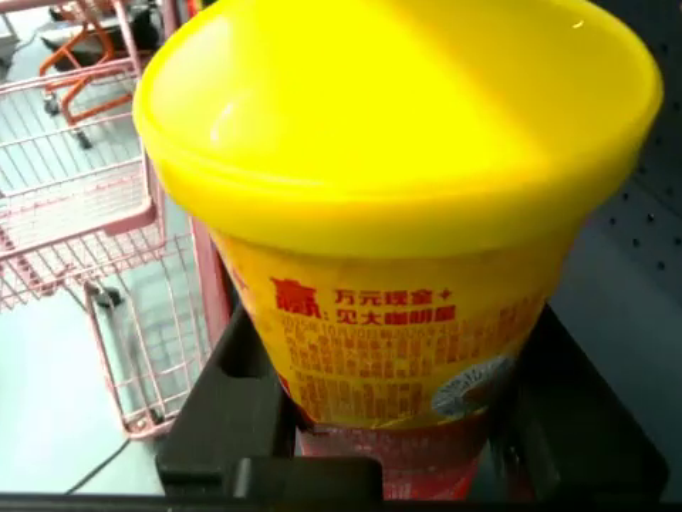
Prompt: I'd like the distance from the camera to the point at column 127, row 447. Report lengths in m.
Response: It's roughly 1.164m from the lens.

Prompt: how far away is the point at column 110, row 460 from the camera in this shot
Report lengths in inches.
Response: About 45.4in.

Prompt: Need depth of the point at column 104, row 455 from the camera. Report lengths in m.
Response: Its depth is about 1.155m.

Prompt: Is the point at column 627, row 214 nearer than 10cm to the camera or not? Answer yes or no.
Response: no

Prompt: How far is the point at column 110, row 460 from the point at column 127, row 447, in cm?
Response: Somewhere around 4.7cm.

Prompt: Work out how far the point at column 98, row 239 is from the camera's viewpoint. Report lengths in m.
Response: It's roughly 0.749m from the lens.

